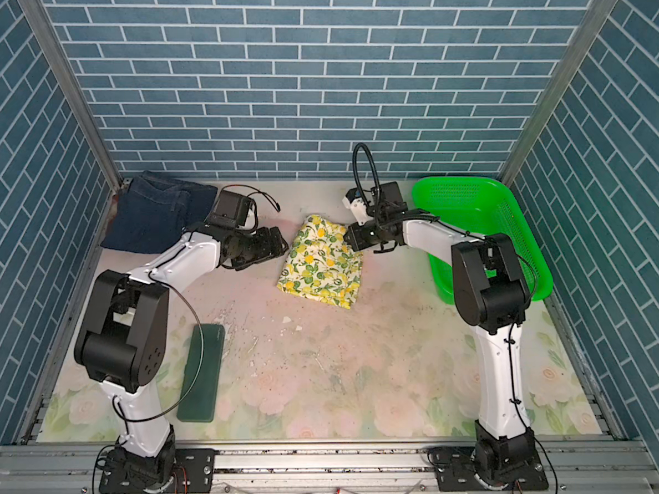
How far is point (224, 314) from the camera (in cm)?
96.0
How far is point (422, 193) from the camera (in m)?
1.121
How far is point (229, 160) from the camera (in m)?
1.231
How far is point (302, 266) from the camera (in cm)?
101.7
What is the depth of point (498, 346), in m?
0.622
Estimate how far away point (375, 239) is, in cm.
94.8
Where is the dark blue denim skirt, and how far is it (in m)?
(150, 209), 1.087 m
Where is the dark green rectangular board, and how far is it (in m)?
(198, 401), 0.811 m
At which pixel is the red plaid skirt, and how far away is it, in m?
(116, 198), 1.123 m
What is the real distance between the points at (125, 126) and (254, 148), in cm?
36.1
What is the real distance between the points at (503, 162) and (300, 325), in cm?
80.4
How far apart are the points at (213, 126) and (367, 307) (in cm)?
63.5
